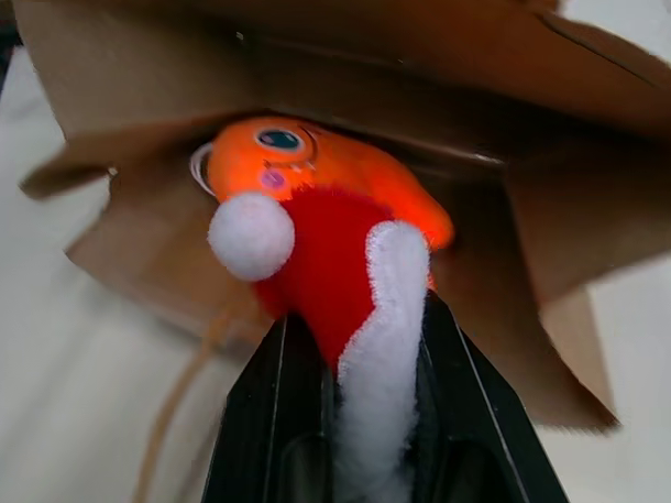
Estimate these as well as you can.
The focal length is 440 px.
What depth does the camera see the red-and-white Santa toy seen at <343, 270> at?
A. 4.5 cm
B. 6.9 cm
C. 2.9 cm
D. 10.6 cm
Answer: B
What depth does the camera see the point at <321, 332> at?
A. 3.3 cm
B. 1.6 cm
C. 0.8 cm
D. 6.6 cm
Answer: D
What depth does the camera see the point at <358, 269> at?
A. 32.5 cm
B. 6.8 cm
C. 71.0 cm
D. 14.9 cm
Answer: B
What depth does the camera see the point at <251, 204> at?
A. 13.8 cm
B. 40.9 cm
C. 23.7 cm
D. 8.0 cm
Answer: D
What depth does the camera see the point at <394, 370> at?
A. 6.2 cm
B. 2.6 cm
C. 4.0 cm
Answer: A
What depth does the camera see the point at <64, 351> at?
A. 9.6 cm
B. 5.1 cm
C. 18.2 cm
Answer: C
